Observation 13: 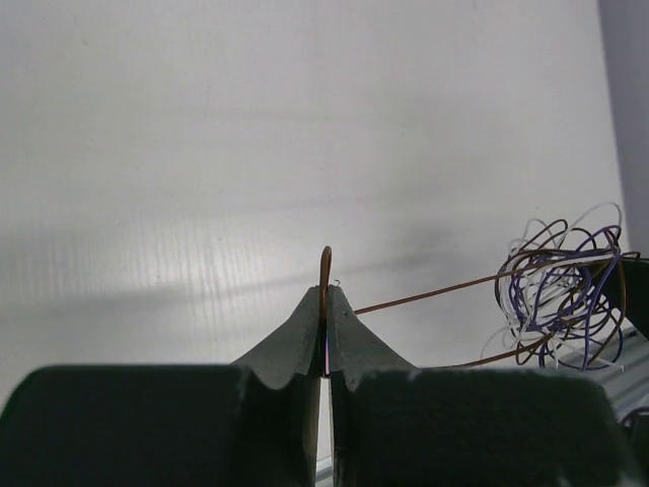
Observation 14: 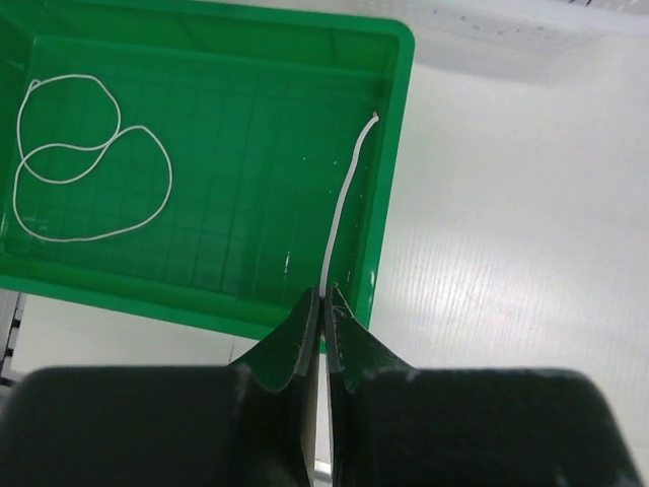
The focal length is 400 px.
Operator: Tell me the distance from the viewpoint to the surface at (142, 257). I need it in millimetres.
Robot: 362 mm.
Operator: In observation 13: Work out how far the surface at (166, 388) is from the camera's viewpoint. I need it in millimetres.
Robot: 32 mm.
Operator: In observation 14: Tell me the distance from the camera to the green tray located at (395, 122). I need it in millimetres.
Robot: 285 mm.
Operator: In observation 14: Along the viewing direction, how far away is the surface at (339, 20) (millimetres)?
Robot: 295 mm.
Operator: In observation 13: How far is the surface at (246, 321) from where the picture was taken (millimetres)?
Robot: 278 mm.
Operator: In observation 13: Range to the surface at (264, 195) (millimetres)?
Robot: 287 mm.
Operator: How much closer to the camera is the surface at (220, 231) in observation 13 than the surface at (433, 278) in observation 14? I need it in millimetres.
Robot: 64 mm.
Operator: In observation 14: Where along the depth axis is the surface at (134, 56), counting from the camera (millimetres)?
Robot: 371 mm.
